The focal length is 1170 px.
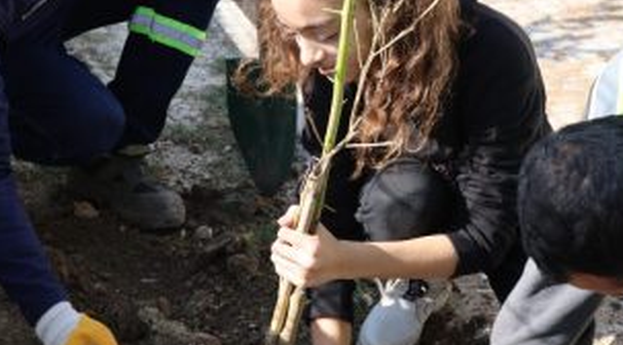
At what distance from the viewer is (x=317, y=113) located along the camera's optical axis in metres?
2.41

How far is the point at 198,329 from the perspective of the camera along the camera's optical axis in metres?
2.77

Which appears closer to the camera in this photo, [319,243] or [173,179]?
[319,243]

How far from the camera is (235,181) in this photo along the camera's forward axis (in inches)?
131

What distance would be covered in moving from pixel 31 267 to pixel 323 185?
701 millimetres

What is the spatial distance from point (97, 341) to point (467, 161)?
824mm

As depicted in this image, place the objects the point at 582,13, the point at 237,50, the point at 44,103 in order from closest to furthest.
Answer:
1. the point at 44,103
2. the point at 237,50
3. the point at 582,13

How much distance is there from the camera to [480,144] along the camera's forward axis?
91.8 inches

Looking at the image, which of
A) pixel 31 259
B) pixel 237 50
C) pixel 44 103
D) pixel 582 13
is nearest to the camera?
pixel 31 259

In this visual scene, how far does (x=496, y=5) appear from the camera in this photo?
4835 mm

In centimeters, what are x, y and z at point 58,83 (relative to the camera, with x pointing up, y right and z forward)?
(22, -62, 290)

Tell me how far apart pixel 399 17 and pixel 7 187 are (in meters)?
0.87

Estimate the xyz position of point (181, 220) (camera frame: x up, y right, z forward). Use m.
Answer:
(-0.13, -0.34, 3.10)

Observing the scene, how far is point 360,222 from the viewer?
2.55 meters

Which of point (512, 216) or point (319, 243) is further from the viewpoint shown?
point (512, 216)

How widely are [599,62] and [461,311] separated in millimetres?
1789

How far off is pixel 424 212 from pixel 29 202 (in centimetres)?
122

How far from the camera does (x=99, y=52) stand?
13.0 feet

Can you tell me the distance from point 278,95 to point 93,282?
679 millimetres

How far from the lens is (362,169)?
8.26 feet

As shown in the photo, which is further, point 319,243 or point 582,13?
point 582,13

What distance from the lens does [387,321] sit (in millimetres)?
2619

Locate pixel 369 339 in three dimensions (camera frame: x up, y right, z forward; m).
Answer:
(-0.38, 0.13, 2.63)
